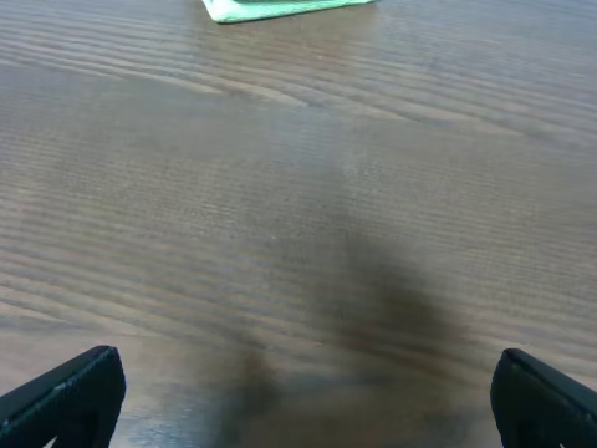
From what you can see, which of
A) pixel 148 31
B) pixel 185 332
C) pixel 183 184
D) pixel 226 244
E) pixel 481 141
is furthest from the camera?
pixel 148 31

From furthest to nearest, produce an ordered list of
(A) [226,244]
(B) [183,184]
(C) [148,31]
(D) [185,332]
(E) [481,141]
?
(C) [148,31] > (E) [481,141] > (B) [183,184] > (A) [226,244] > (D) [185,332]

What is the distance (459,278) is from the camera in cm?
22.3

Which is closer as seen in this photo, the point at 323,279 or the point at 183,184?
the point at 323,279

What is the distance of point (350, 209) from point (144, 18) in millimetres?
257

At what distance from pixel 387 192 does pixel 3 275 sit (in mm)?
220

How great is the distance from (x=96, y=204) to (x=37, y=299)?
0.06 meters

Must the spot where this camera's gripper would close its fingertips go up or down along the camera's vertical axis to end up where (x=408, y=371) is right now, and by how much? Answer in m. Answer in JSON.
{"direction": "down", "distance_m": 0.037}

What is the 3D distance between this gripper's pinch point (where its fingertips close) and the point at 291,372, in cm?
10.2

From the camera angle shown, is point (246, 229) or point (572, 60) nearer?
point (246, 229)

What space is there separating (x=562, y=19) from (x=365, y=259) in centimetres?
34.5

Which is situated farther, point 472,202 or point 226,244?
point 472,202

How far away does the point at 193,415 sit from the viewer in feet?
0.59

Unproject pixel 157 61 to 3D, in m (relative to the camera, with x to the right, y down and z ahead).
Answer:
(-0.110, -0.127, 0.315)

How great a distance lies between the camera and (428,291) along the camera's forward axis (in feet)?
0.71

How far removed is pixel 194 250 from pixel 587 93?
0.33 meters

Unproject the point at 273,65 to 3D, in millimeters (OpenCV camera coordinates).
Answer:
(-20, -125, 319)

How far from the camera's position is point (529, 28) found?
0.37m

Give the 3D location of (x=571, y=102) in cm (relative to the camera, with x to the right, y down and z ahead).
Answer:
(21.5, -9.5, 31.2)

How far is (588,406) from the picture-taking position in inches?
2.56

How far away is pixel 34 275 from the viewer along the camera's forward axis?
0.697 feet

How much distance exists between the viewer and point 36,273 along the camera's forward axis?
0.700 ft

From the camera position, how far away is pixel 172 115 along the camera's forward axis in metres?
0.28

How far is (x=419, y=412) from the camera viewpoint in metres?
0.18

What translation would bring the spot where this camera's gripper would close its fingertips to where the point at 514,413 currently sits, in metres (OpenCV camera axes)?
(0.046, 0.007, -0.010)

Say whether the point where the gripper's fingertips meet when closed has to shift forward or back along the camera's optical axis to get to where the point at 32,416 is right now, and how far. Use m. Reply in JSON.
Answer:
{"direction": "back", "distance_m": 0.029}

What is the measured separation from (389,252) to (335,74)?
16.1cm
